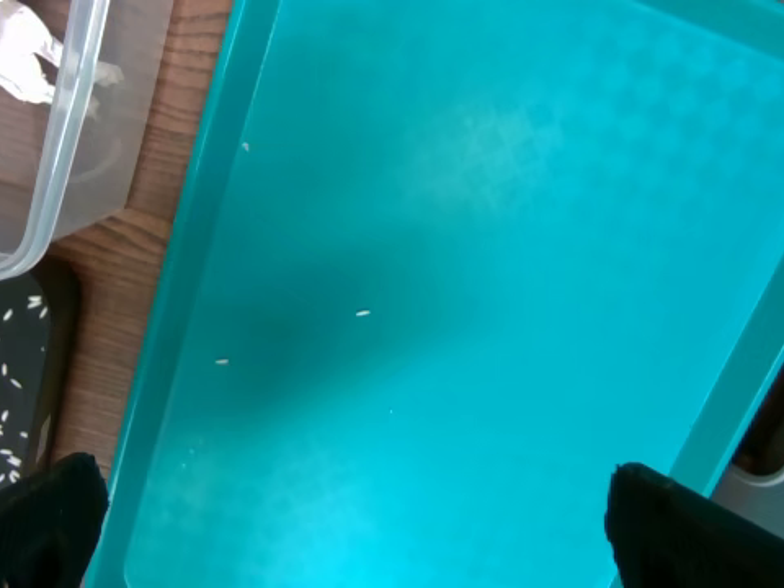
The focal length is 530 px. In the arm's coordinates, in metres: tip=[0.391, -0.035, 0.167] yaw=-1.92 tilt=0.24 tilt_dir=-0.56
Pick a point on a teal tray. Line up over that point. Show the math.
Teal tray: pixel (554, 178)
Going straight down, the gripper lands at: (337, 289)
Offset right in the picture ≈ 0.104 m
Offset up in the picture ≈ 0.055 m
Picture right, in the arm's axes = (cos(yaw), sin(yaw)) = (cos(-1.92), sin(-1.92)) = (-0.342, -0.940)
Picture up, in the arm's axes = (-sin(yaw), cos(yaw)) = (0.940, -0.342)
Move = offset right * picture right + offset up * picture up = 0.104 * (-0.342, -0.940) + 0.055 * (0.940, -0.342) = (0.016, -0.117) m
New position = tip + move = (0.391, -0.035) + (0.016, -0.117) = (0.407, -0.152) m
Distance to move = sqrt(0.016^2 + (-0.117)^2) = 0.118 m
Already lined up (within 0.02 m)? 0.118 >= 0.02, so no
